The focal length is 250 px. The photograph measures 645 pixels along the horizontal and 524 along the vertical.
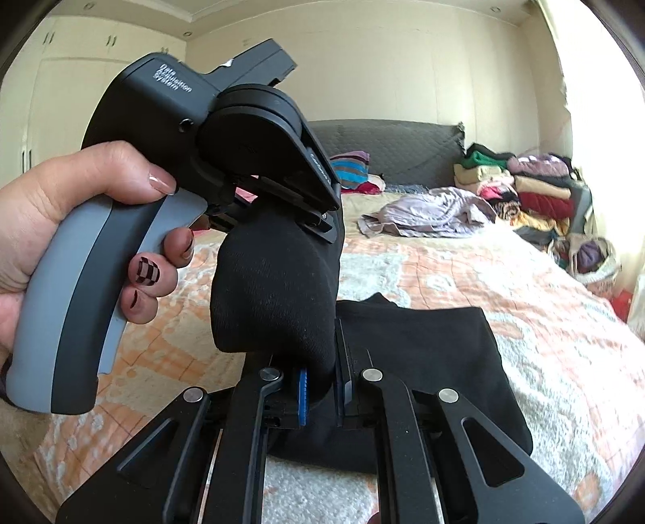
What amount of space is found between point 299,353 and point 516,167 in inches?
74.86

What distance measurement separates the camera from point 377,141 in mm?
1790

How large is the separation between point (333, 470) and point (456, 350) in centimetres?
18.2

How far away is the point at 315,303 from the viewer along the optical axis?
0.286 feet

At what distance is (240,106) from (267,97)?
1.1 centimetres

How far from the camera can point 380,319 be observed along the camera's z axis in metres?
0.303

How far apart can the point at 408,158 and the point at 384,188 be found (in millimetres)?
399

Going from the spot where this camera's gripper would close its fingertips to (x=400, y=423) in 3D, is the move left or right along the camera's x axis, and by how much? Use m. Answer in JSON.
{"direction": "right", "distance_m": 0.020}

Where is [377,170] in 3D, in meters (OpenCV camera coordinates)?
(0.447, -0.748, 1.827)

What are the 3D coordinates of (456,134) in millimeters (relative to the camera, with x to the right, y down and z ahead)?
(1115, -1066, 1596)

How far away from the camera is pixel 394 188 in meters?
1.701

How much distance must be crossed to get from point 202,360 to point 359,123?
7.000 feet

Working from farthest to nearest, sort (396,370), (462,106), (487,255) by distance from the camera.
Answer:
(462,106), (487,255), (396,370)

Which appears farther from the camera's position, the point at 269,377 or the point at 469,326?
the point at 469,326

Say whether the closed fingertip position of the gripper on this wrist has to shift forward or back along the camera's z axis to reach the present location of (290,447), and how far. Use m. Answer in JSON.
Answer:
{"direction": "forward", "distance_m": 0.020}

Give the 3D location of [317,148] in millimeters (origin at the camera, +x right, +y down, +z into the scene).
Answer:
(-1, -50, 98)

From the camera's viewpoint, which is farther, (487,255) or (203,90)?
(487,255)

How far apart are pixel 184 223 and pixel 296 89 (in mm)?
2462

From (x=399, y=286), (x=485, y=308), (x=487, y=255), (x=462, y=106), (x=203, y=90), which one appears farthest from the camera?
(x=462, y=106)

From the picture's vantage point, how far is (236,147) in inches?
3.06

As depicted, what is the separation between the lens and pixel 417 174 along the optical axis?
1764mm

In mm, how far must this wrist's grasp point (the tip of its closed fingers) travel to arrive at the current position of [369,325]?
179

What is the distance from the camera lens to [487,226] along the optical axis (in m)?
0.797

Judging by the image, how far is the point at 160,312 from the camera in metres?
0.334

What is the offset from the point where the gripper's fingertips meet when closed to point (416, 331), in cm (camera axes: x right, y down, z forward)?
(11.3, 4.4, 14.3)

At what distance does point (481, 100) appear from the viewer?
1.554m

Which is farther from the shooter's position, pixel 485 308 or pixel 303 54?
pixel 303 54
